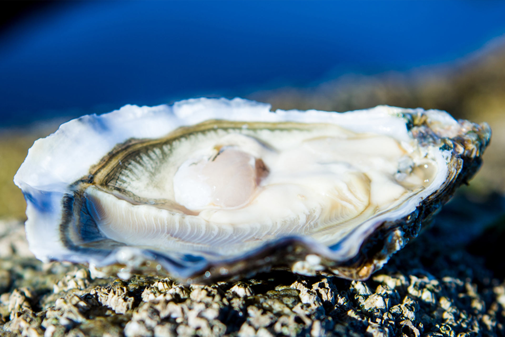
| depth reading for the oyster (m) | 0.096 |
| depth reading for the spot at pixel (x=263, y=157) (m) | 0.105 |
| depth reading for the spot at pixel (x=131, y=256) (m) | 0.069 |
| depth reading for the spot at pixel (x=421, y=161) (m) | 0.098 |
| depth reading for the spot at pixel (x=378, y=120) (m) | 0.105 |
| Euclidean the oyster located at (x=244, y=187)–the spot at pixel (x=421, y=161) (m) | 0.041 |
